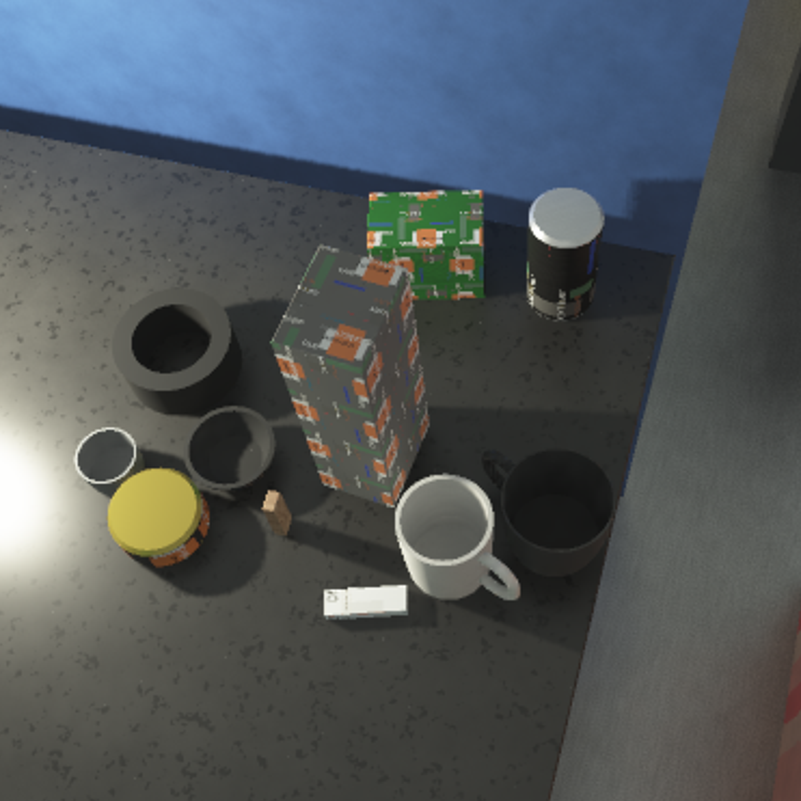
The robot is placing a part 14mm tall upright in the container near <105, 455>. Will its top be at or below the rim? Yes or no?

Yes

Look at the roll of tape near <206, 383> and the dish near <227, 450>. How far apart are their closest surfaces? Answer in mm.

Roughly 23mm

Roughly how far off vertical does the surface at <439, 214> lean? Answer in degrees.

Roughly 90°

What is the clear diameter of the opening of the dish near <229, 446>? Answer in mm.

Roughly 75mm

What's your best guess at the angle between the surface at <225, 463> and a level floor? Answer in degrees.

Roughly 0°

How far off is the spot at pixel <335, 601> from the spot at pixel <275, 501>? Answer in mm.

Roughly 100mm

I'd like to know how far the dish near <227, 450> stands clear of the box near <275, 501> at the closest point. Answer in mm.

Roughly 30mm

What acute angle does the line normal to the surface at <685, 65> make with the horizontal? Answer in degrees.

Roughly 0°

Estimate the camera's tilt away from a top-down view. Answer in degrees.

Roughly 30°

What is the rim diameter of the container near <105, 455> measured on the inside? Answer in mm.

Roughly 52mm

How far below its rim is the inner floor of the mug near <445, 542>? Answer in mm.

Roughly 90mm

